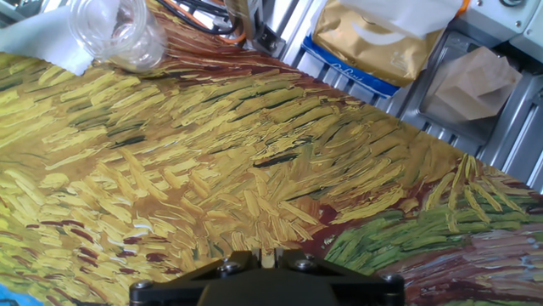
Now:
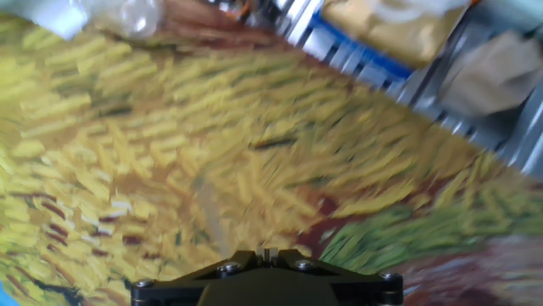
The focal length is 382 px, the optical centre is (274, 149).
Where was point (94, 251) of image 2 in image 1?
[122, 269]
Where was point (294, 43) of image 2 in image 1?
[289, 64]
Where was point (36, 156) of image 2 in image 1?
[61, 187]
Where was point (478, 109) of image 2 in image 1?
[460, 117]
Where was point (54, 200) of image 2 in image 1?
[82, 226]
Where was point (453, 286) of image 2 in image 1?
[443, 277]
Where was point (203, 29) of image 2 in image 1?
[204, 57]
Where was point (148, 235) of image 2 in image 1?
[168, 252]
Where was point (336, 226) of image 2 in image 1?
[336, 232]
